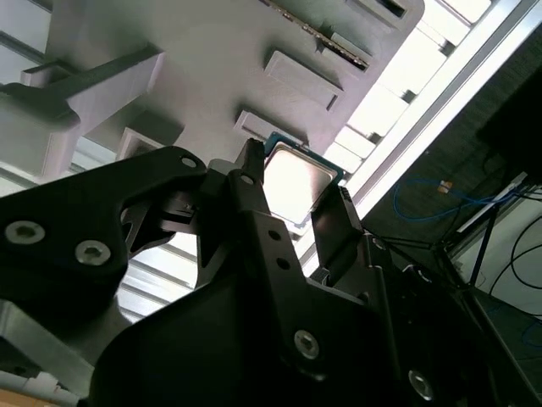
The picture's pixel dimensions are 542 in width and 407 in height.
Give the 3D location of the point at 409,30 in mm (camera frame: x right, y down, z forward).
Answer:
(94, -115, 225)

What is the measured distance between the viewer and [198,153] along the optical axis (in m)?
0.278

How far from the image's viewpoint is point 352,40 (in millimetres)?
229

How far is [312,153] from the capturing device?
0.143m

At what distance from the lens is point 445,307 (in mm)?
102

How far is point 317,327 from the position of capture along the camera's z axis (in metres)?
0.068

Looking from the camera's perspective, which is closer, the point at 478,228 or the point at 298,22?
the point at 298,22

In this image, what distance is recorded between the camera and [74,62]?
243 millimetres

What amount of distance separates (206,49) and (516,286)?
5.183 ft

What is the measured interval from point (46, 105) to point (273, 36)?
15.6 centimetres

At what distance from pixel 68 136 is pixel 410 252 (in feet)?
4.576

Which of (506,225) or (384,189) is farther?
(506,225)

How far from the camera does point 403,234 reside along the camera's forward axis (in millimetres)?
1379

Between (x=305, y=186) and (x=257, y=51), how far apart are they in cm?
13.1

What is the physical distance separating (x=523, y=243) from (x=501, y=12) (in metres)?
1.289

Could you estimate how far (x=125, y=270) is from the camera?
0.067 meters

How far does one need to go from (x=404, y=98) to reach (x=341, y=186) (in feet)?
0.478

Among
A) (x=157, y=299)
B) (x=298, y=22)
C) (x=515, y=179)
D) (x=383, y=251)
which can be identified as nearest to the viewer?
(x=383, y=251)

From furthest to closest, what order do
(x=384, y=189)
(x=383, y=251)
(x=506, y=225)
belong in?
1. (x=506, y=225)
2. (x=384, y=189)
3. (x=383, y=251)

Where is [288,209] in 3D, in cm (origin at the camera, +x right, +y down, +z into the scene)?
(0.8, 0.4, 15.8)

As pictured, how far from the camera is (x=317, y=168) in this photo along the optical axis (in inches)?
5.75

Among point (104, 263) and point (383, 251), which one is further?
point (383, 251)

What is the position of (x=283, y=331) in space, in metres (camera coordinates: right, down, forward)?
(0.002, 0.024, 0.063)
